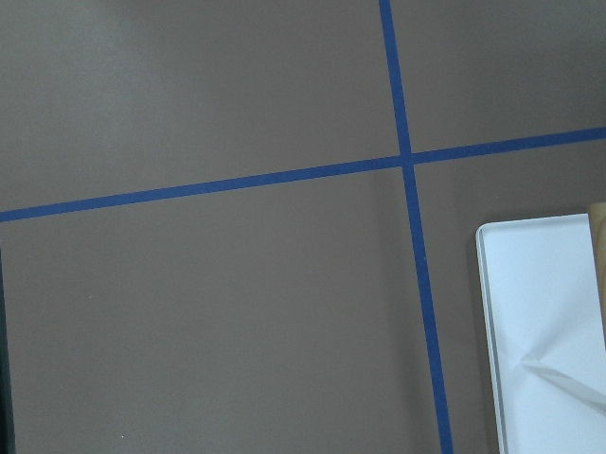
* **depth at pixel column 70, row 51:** 17.1 inches
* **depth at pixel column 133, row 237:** 16.4 inches
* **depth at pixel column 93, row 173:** 16.7 inches
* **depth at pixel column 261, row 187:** 16.0 inches
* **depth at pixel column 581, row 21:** 15.1 inches
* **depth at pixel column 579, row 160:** 14.8 inches
